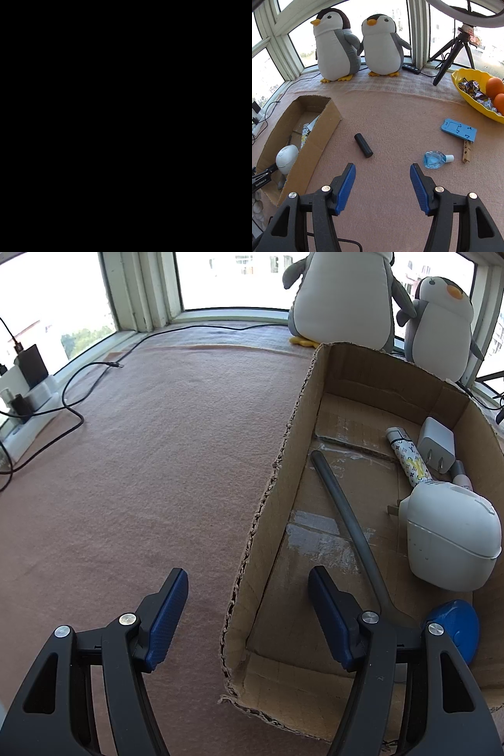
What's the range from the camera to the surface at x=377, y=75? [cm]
Around 38.5cm

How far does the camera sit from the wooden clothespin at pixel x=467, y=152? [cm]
Around 17.3cm

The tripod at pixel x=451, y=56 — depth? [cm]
Around 24.1cm

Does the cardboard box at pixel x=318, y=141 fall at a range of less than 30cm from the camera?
Yep

